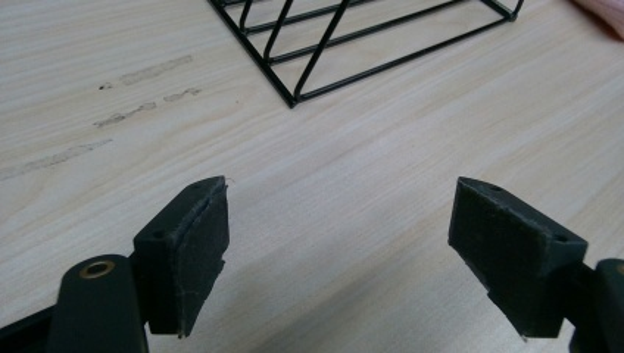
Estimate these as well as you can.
### So is the spot at pixel column 268, row 59 further from the camera than 76mm, would you say? Return a boolean.
True

### Which one's further back, the spot at pixel column 34, row 289 or the spot at pixel column 100, row 183?
The spot at pixel column 100, row 183.

### Depth reading at the spot at pixel column 206, row 147? Measure in millimetres.
156mm.

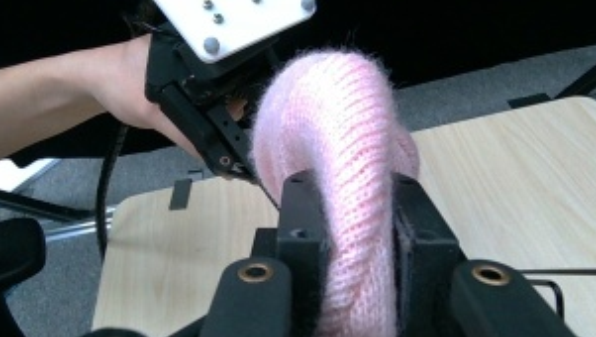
### So is the spot at pixel column 339, row 80 further from the camera than 200mm, would you say? Return a boolean.
False

### Which one's further back, the spot at pixel column 557, row 133 or the spot at pixel column 234, row 282?
The spot at pixel column 557, row 133.

### Depth reading at the spot at pixel column 349, row 308? Measure in millimetres.
80mm.

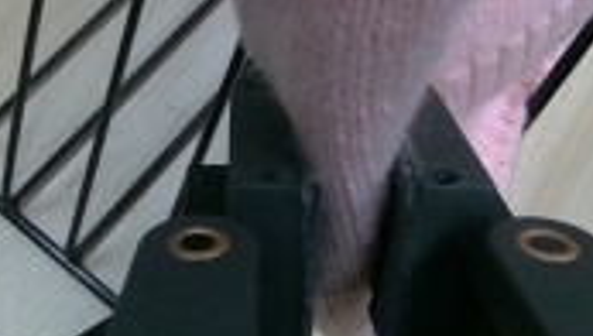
### So is the spot at pixel column 224, row 238 further from the camera than 110mm, would you say? Return a boolean.
False

### Which one's further back, the spot at pixel column 135, row 159 or the spot at pixel column 248, row 300?
The spot at pixel column 135, row 159.

### Depth reading at the spot at pixel column 238, row 286? Measure in millimetres.
69mm.

